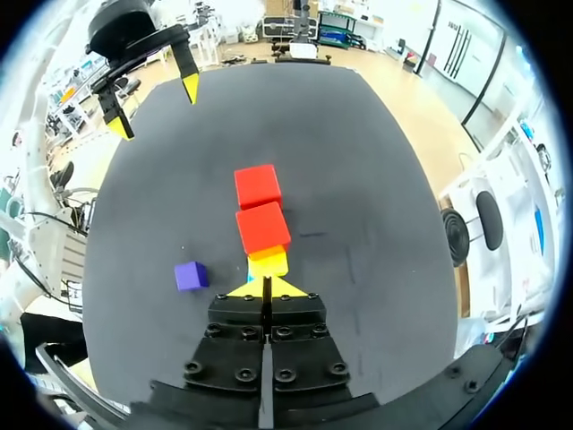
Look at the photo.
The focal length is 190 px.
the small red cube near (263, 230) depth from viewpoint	12.2 cm
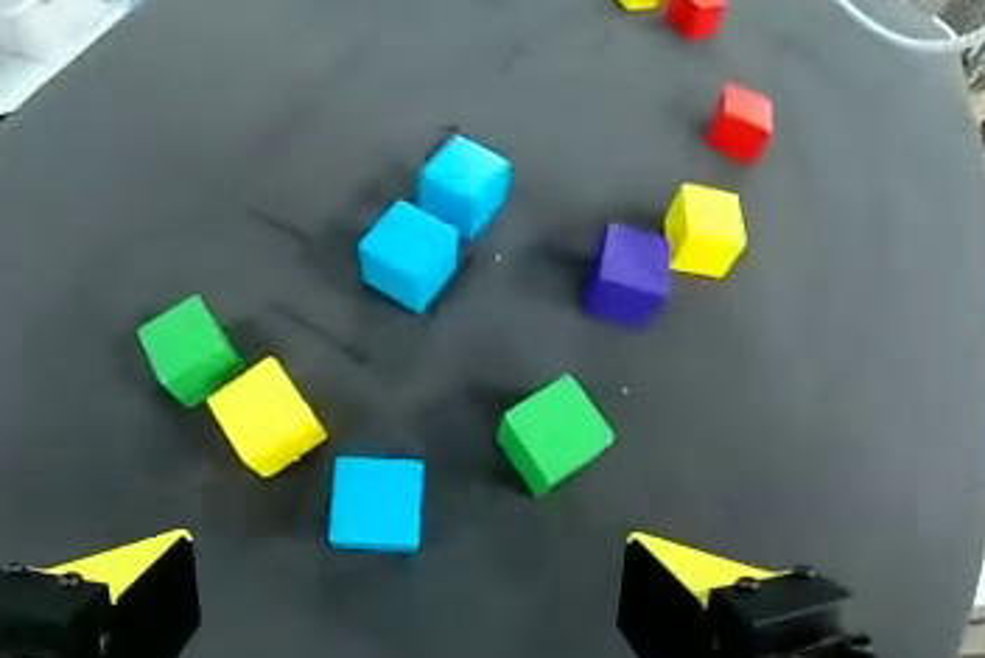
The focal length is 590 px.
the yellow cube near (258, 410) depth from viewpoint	20.8 cm
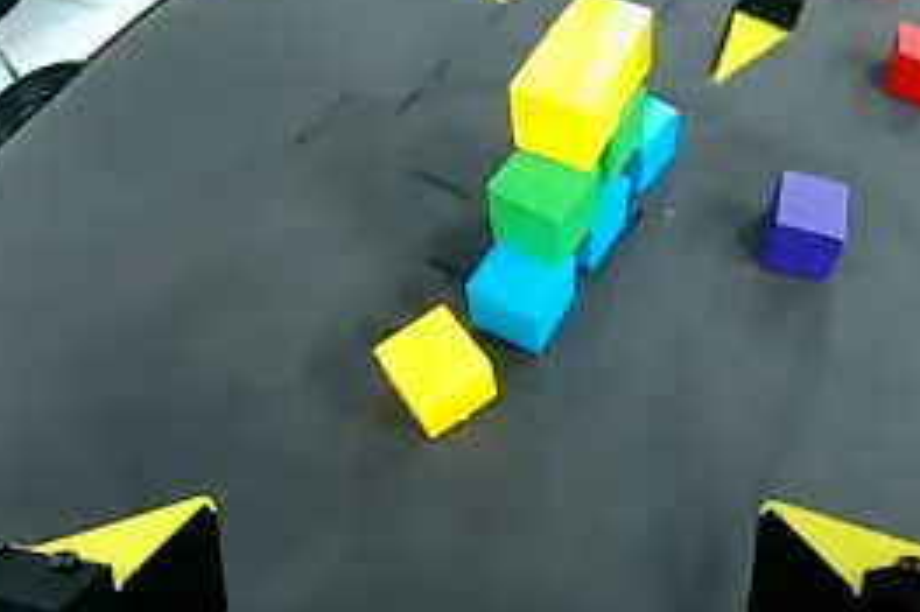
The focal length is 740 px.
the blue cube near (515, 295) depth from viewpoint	26.4 cm
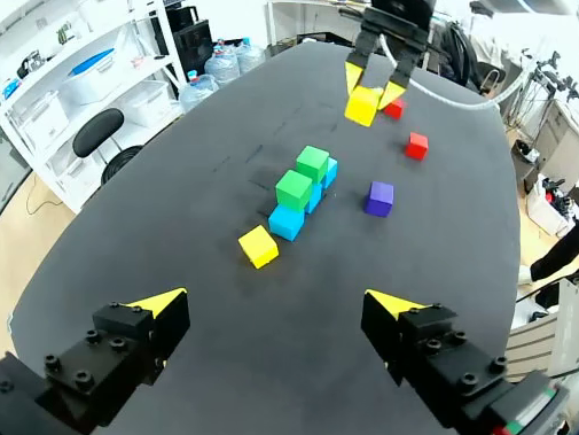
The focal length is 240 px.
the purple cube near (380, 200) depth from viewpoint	26.7 cm
